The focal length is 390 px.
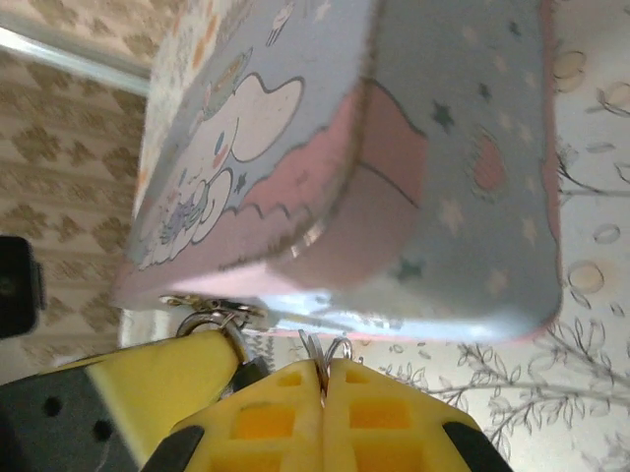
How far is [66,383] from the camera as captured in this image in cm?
10.9

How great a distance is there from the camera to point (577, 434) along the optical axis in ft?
0.359

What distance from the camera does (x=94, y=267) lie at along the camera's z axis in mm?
685

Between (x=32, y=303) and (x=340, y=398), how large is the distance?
6.11 inches

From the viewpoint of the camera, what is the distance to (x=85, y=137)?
0.711 metres

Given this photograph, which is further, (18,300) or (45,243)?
(45,243)

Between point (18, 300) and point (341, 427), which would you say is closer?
point (341, 427)

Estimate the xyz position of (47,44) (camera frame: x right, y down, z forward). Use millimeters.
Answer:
(-476, -337, 670)

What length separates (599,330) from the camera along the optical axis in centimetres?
10.9

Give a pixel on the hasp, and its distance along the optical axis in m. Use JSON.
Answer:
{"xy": [212, 308], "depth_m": 0.128}

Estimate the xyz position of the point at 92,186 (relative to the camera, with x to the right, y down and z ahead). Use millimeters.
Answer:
(-417, -91, 704)

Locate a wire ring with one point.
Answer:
(324, 352)

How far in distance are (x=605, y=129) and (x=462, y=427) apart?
0.339 feet

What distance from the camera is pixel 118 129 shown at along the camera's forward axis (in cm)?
74.8

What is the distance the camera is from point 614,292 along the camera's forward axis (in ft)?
0.351

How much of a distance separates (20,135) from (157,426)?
0.749 m

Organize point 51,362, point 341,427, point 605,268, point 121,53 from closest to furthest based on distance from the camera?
1. point 341,427
2. point 605,268
3. point 51,362
4. point 121,53

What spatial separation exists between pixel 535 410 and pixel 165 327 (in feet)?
1.307

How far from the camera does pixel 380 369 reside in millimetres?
172
